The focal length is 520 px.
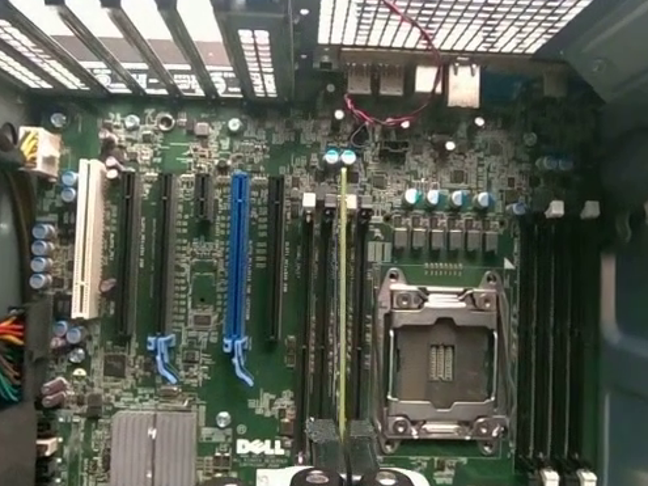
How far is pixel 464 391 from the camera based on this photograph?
293 mm

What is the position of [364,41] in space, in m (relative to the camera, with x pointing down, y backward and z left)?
(-0.102, -0.259, -0.020)

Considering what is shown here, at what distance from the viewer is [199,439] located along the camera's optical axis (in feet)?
0.944

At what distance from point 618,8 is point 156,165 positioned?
0.238 metres

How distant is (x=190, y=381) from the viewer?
0.949 ft

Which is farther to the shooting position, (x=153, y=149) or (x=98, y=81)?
(x=153, y=149)

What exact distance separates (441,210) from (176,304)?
16.1 cm

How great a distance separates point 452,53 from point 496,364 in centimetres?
17.2

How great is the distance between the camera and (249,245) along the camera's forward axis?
0.294 meters

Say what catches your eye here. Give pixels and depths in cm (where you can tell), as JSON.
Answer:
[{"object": "CPU socket", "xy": [441, 359], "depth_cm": 29.3}, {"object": "ram", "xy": [343, 288]}, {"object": "motherboard", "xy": [200, 275], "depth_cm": 29.2}]

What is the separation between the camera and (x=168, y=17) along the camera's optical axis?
0.195 meters

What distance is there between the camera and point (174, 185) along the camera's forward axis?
0.288 m

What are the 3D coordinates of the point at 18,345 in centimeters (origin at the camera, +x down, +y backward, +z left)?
(5.3, -26.4, 15.9)

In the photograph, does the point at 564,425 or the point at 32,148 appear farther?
the point at 564,425

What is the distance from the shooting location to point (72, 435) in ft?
0.934

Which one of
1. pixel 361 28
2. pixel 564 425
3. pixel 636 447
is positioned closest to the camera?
pixel 361 28

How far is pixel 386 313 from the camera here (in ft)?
0.962
